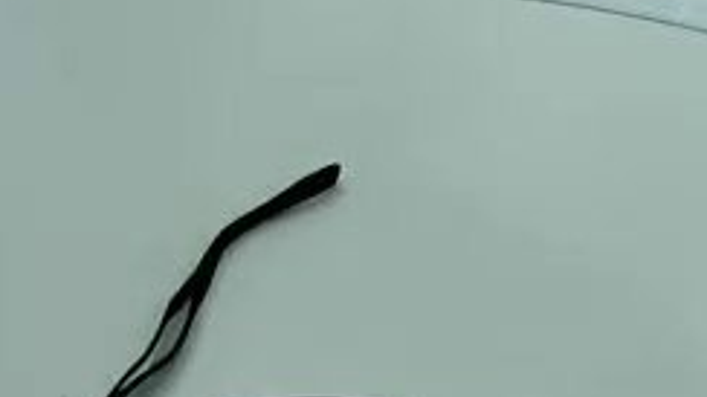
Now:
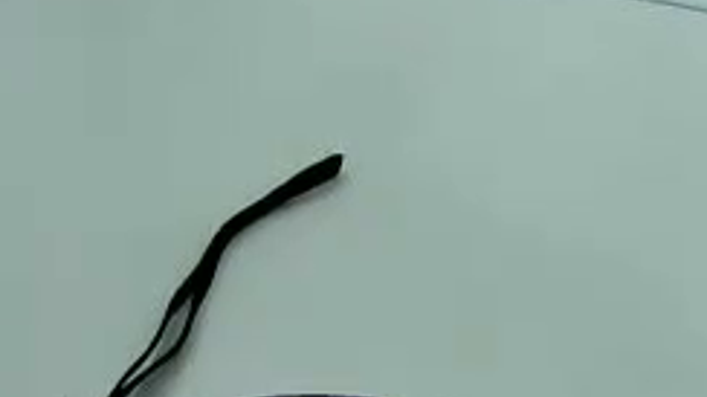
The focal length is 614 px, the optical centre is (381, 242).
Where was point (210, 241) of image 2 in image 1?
[209, 246]
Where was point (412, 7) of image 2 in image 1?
[410, 19]
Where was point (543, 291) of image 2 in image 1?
[539, 301]
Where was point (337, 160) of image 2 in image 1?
[335, 170]
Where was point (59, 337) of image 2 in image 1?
[56, 338]
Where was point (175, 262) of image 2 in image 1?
[176, 267]
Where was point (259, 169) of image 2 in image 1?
[258, 175]
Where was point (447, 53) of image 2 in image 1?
[445, 65]
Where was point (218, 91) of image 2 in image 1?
[218, 97]
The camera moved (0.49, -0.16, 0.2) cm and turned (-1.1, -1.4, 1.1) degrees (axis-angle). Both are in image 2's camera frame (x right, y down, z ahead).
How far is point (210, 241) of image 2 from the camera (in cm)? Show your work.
In image 1: (209, 246)
Lens distortion: small
Without the rotation = (209, 246) rotated by (1.1, 1.4, -1.1) degrees = (225, 237)
Shift in x = 225 − 210 = 15 px
Pixels from centre = 225 − 381 = -156 px
Depth = (focal length × move right − pixels from centre × move ahead) / shift = (614 × 0.49 − (-156) × 0.2) / 15 = (300.86 − (-31.2)) / 15 = 332.06 / 15 = 22.1 cm
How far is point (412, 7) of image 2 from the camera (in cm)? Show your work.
In image 1: (410, 19)
Lens distortion: too large to triangulate
Estimated depth ≈ 33.9 cm
